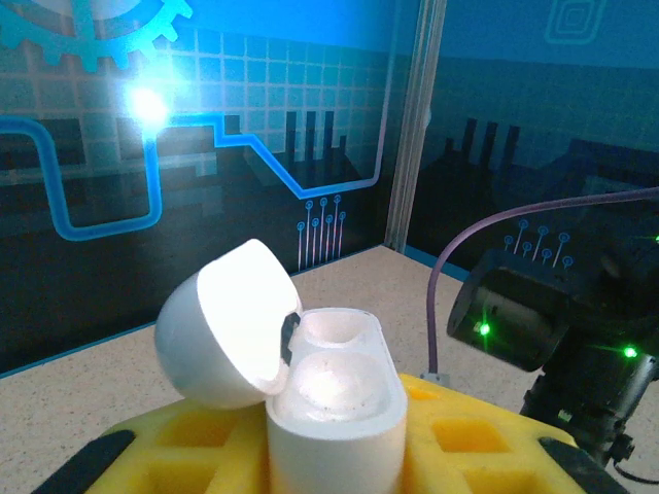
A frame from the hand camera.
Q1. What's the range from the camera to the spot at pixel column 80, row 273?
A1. 523 millimetres

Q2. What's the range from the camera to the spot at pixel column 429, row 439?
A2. 61 millimetres

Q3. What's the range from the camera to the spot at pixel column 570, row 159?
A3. 669 millimetres

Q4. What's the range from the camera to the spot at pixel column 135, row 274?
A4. 574 millimetres

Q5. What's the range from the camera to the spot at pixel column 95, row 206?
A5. 508 millimetres

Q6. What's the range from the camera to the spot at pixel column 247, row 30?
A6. 565 millimetres

